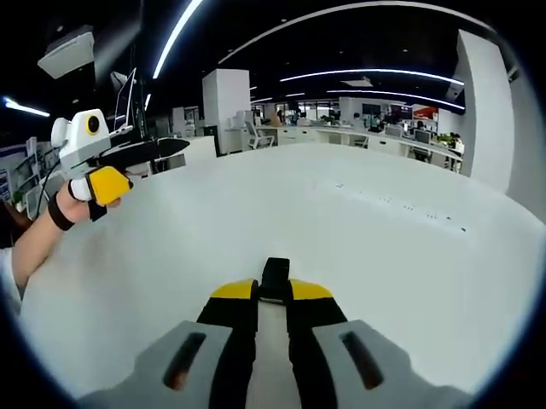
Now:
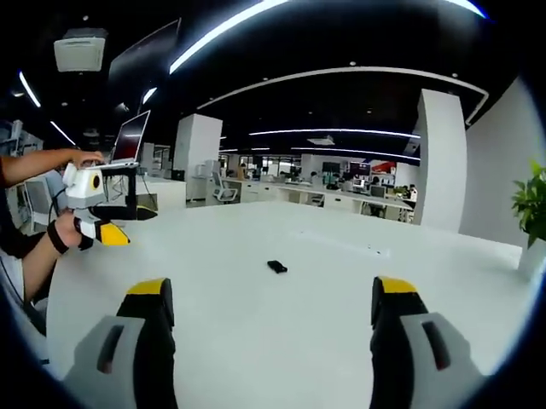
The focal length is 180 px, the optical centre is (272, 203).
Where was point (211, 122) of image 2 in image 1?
[236, 74]
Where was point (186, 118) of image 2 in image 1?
[208, 75]
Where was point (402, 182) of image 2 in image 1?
[445, 130]
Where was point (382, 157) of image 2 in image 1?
[423, 101]
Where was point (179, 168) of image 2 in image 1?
[211, 124]
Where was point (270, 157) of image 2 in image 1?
[306, 102]
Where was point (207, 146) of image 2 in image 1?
[237, 99]
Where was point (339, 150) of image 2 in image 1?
[377, 92]
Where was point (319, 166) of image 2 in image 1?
[359, 109]
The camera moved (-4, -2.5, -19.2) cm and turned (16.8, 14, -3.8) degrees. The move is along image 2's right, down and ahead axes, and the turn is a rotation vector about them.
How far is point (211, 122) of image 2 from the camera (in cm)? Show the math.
Match in image 1: (236, 74)
Lens distortion: too large to triangulate
Depth ≈ 454.3 cm
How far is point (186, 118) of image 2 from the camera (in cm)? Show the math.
Match in image 1: (208, 75)
Lens distortion: too large to triangulate
Depth ≈ 438.2 cm
